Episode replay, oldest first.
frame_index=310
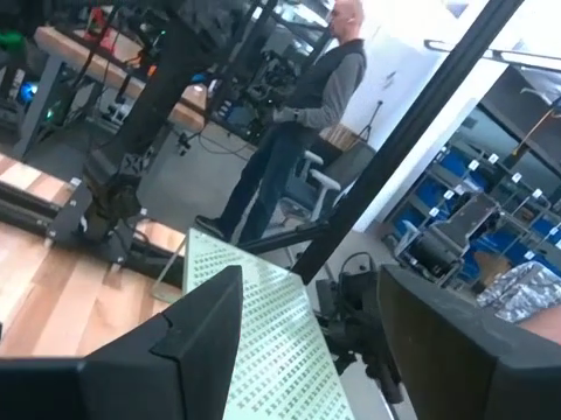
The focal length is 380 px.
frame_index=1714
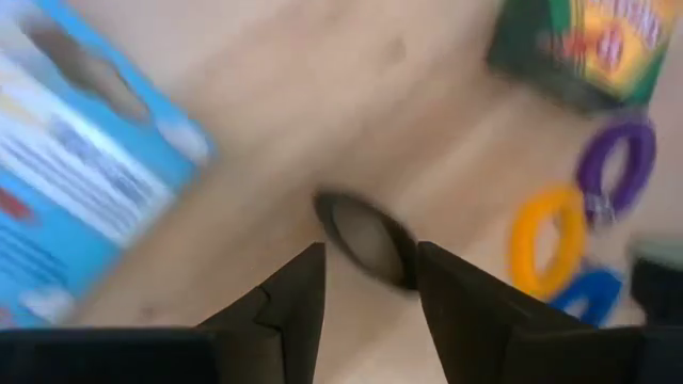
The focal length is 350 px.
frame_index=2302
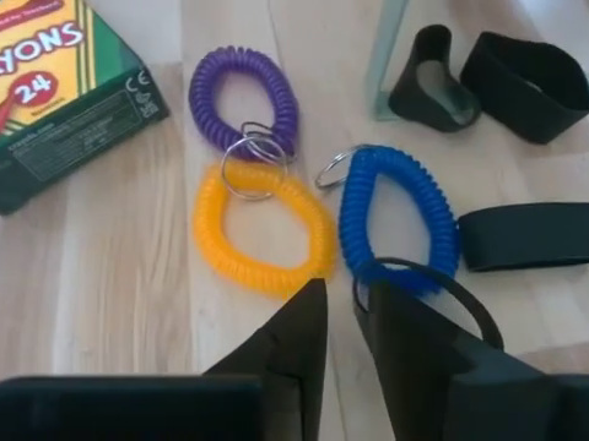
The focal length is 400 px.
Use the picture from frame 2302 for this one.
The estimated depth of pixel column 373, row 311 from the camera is 0.3 feet.
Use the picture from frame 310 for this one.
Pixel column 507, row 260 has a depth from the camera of 16.2 feet.
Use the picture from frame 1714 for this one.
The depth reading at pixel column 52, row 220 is 0.3 feet.
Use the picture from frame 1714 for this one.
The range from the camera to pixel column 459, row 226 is 0.5 feet.
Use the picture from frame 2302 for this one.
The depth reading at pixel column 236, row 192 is 0.5 feet.
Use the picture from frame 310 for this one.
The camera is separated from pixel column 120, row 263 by 2.0 feet.
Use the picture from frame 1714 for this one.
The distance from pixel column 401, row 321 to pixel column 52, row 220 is 0.4 feet.
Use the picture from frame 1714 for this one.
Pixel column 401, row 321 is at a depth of 0.5 feet.
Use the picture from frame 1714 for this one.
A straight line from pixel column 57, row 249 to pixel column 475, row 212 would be 0.5 feet long.
